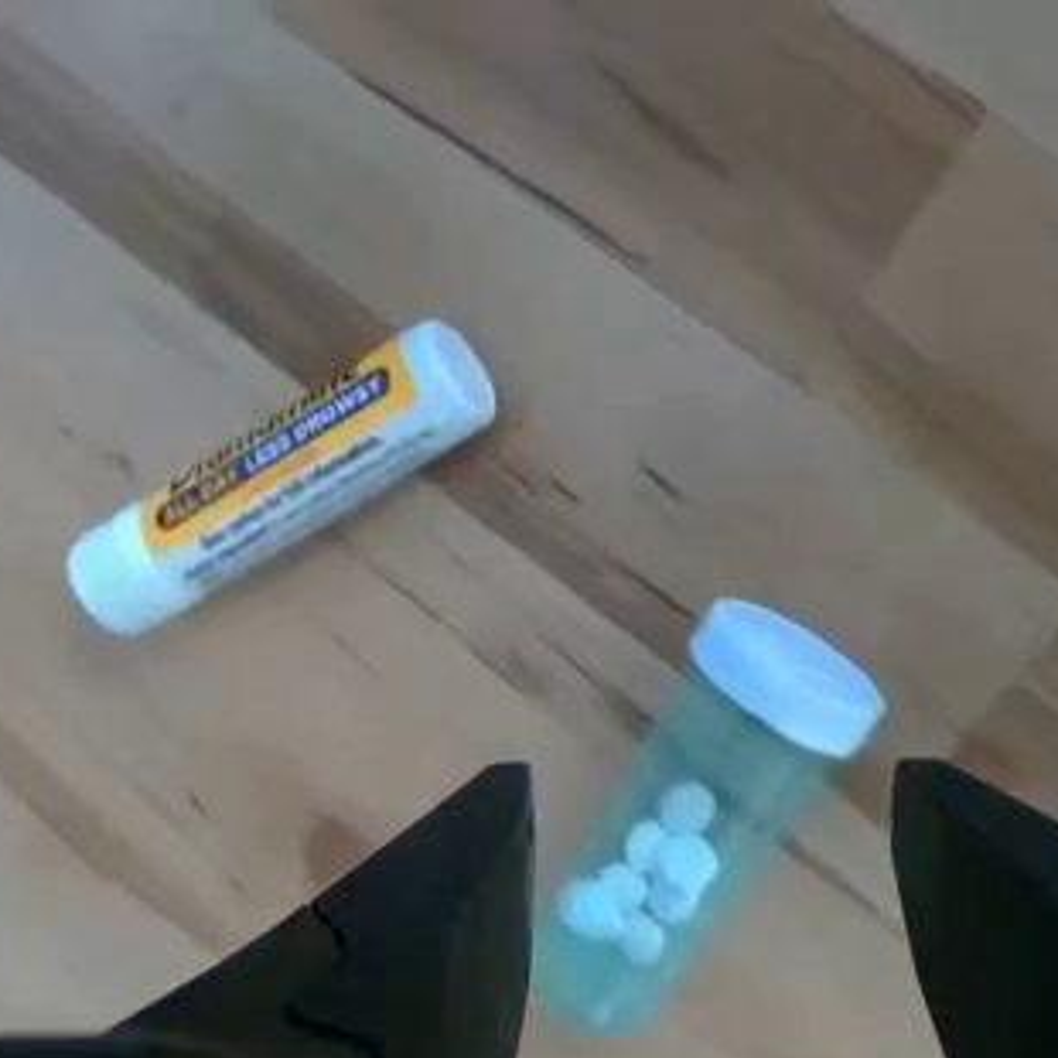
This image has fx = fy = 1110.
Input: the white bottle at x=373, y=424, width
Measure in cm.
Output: It's about 1.6 cm across.
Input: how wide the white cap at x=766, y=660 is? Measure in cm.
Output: I'd say 1.4 cm.
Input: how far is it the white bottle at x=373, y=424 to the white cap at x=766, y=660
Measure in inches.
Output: Somewhere around 2.5 in.
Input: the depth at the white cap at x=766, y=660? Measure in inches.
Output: Roughly 6.0 in from the viewpoint.
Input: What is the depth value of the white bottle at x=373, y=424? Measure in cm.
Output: Its depth is about 15.7 cm.
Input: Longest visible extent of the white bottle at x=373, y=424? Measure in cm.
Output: Best guess, 7.3 cm.
